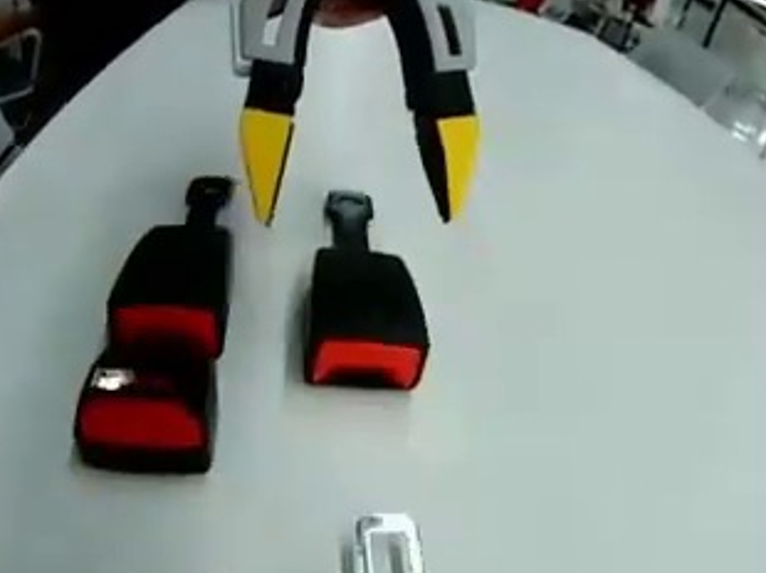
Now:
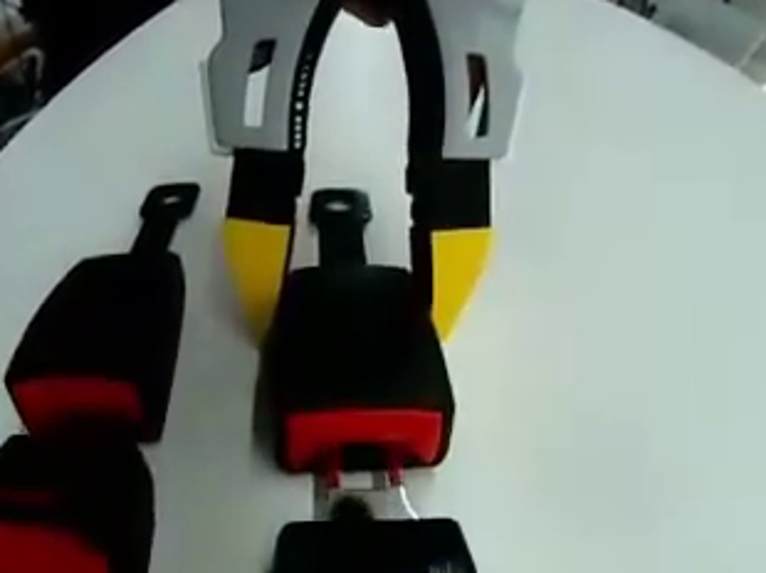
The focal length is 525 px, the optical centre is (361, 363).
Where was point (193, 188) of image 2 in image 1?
[227, 182]
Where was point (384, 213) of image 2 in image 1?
[377, 216]
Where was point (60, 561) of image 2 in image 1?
[161, 425]
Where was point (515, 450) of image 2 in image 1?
[469, 387]
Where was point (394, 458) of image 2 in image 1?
[384, 380]
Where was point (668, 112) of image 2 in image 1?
[623, 147]
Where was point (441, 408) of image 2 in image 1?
[420, 347]
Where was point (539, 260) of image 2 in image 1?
[495, 261]
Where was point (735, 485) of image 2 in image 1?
[636, 431]
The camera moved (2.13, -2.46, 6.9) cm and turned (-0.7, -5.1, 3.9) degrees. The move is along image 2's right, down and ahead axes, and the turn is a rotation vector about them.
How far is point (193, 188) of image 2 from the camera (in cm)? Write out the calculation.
Match in image 1: (227, 182)
Lens distortion: too large to triangulate
Estimated depth ≈ 25.0 cm
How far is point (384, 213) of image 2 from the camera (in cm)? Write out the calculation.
Match in image 1: (377, 216)
Lens distortion: small
With the camera's turn undone = (377, 216) rotated by (0.7, 5.1, -3.9) degrees = (414, 206)
Parallax in x = 414 − 384 = 30 px
Pixels from centre = 414 − 361 = 53 px
Depth = (focal length × move right − pixels from centre × move ahead) ÷ parallax = (525 × 2.13 − 53 × 6.9) ÷ 30 = (1118.25 − 365.7) ÷ 30 = 752.55 ÷ 30 = 25.1 cm
